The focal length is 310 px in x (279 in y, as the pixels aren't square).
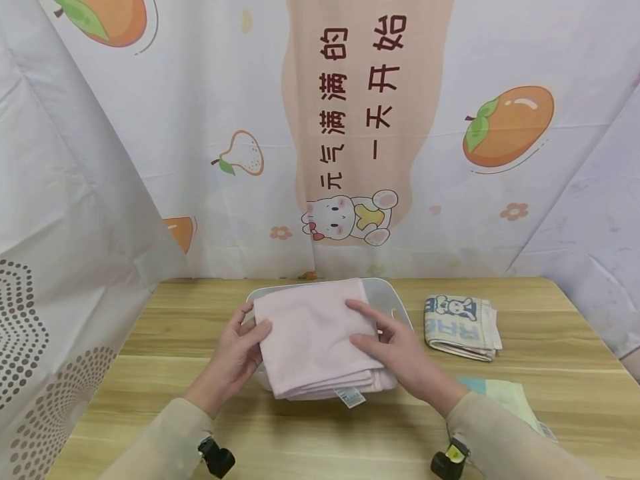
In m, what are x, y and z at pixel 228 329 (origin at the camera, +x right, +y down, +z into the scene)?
(-0.141, 0.153, 0.463)

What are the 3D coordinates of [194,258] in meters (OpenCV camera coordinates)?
(-0.326, 0.054, 0.776)

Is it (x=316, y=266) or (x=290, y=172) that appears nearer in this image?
(x=290, y=172)

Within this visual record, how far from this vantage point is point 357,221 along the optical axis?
0.680 metres

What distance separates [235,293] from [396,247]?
16.65 inches

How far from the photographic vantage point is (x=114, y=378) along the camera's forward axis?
59.4 cm

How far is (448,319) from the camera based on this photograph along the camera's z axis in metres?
0.674

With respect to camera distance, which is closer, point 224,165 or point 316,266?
point 224,165

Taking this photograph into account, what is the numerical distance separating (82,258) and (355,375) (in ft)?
1.768

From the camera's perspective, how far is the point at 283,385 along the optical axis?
434 mm

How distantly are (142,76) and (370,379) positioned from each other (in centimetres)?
57.5

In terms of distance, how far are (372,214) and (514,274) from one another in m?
0.399

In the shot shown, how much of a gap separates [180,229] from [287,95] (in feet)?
1.189

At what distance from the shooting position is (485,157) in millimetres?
583

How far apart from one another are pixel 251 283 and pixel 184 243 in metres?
0.237

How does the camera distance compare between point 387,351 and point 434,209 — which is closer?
point 387,351

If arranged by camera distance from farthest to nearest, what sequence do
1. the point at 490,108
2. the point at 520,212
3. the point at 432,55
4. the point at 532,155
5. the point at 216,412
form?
the point at 520,212 → the point at 532,155 → the point at 490,108 → the point at 432,55 → the point at 216,412

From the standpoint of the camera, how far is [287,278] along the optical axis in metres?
0.825

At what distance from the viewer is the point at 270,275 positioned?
2.686 ft

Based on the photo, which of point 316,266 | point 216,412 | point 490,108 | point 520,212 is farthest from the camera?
point 316,266

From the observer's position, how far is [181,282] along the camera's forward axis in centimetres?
82.0

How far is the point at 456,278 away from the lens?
79.9 cm

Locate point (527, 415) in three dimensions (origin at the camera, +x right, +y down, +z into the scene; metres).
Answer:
(0.321, 0.305, 0.516)
